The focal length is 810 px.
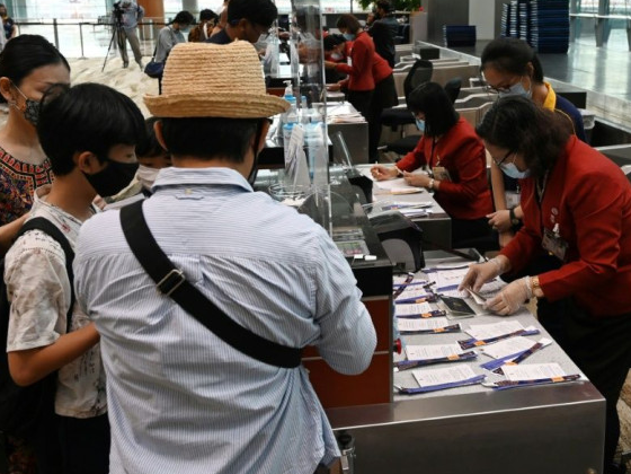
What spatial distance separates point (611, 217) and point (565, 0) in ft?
32.2

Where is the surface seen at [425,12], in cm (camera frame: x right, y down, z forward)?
(200, -408, 1495)

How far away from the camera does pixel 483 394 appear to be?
84.8 inches

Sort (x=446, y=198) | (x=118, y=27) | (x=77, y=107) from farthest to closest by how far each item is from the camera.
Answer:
1. (x=118, y=27)
2. (x=446, y=198)
3. (x=77, y=107)

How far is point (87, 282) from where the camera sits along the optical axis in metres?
1.31

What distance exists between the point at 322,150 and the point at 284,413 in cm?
121

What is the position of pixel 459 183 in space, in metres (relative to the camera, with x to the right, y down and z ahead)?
(0.77, -0.29, 4.39)

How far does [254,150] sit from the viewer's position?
1.37m

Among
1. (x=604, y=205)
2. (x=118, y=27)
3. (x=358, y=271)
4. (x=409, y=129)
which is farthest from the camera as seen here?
(x=118, y=27)

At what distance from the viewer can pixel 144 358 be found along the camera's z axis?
1.24 m

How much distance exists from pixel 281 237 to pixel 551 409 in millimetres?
1162

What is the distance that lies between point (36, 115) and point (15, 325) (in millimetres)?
749

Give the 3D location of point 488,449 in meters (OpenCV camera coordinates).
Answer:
(0.44, 0.54, 2.08)

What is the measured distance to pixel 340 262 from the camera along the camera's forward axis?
130cm

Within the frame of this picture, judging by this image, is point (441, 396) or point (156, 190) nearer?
point (156, 190)

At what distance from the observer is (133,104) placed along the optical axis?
1730mm

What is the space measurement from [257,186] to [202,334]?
1.99 m

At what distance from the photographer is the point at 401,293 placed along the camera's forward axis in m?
2.79

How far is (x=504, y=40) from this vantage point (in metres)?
3.90

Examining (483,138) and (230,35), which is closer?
(483,138)

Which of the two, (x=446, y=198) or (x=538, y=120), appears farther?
(x=446, y=198)

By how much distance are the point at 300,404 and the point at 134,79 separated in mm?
15117

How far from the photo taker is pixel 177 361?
1.21 metres
